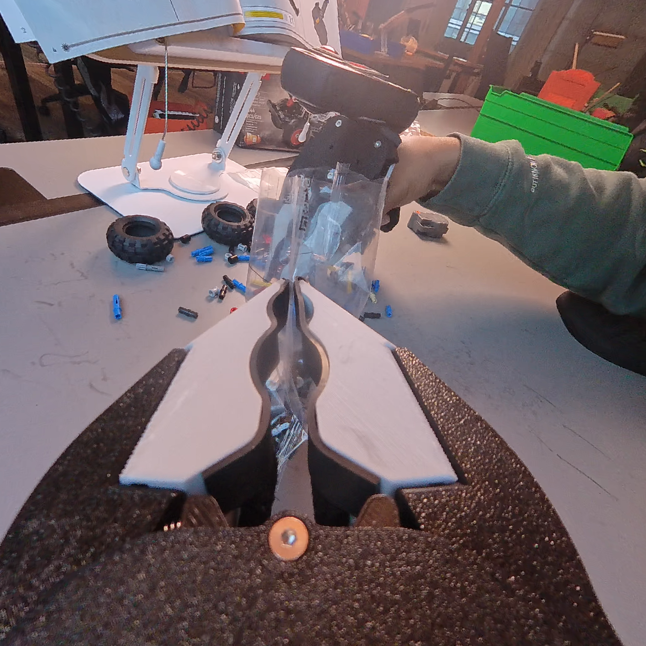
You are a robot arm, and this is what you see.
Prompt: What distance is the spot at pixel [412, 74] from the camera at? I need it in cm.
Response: About 356.1 cm from the camera.

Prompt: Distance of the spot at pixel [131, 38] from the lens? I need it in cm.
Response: Estimated at 22.5 cm.

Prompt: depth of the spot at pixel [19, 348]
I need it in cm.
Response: Depth: 21.3 cm.

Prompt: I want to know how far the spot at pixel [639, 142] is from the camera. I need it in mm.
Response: Its depth is about 1042 mm.

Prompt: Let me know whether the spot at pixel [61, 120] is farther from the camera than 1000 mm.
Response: Yes.

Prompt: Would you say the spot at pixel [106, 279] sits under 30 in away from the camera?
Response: Yes.

